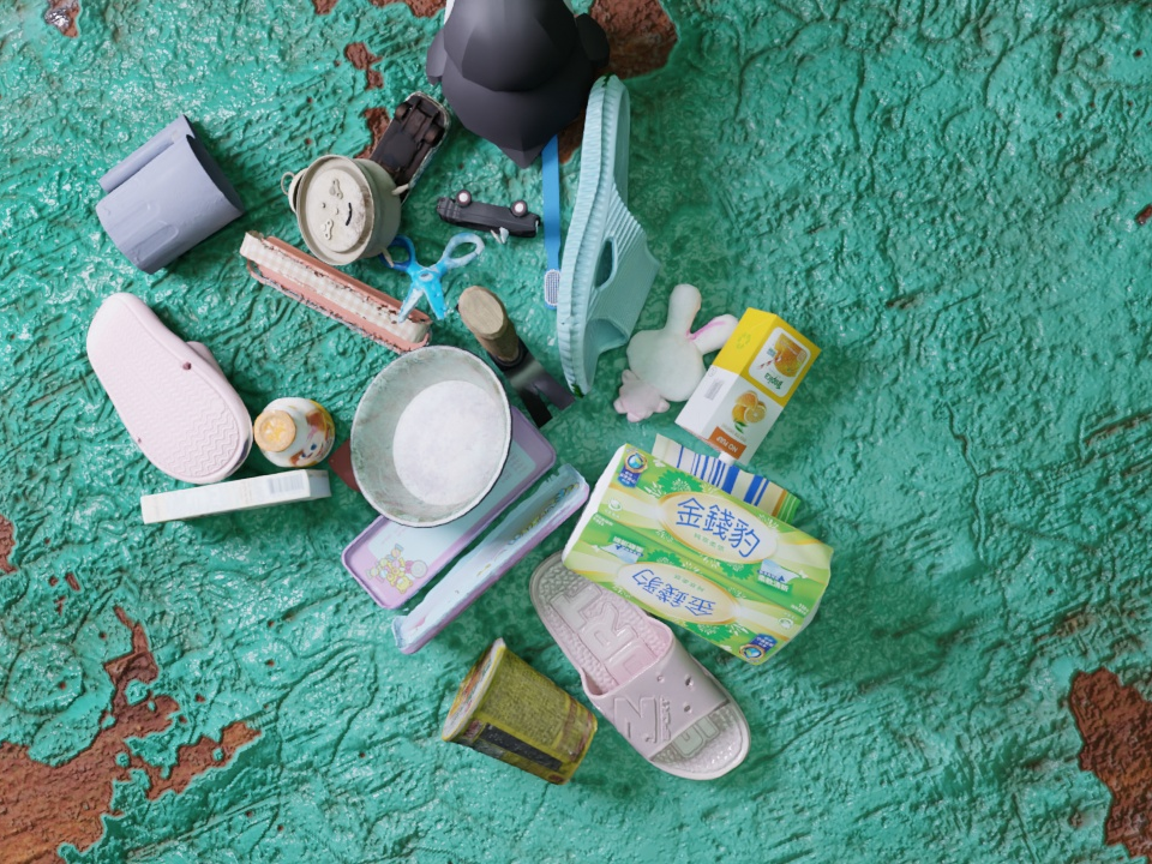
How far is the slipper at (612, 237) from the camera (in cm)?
92.6
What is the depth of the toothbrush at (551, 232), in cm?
97.9
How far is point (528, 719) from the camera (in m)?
0.89
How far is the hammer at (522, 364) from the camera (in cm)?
83.7
